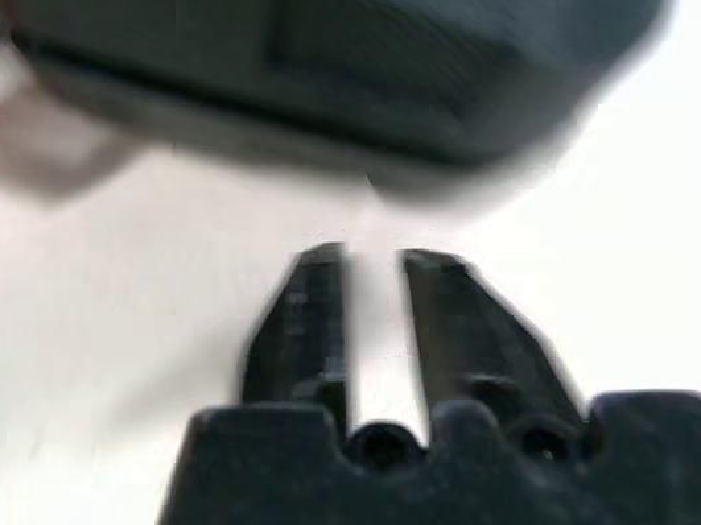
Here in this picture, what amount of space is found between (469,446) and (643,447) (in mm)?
19

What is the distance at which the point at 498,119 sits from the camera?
0.13 metres

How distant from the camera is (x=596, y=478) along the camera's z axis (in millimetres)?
55

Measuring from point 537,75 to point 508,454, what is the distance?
3.70 inches

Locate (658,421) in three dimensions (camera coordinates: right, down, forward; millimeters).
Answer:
(36, 18, 61)

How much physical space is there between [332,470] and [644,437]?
0.04 meters

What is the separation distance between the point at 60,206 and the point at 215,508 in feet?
0.37

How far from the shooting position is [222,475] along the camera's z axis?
0.176 ft

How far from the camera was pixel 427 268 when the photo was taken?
10.6 cm

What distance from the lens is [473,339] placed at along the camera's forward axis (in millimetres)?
79

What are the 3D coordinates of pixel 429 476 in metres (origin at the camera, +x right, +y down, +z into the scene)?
(0.008, 0.022, 0.054)

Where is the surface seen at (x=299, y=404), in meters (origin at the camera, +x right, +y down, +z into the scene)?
(-0.006, 0.017, 0.063)

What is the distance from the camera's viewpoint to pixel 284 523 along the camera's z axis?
0.05m

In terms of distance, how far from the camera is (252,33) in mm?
109

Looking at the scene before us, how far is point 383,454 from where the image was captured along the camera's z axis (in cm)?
6.7

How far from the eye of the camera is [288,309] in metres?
0.08
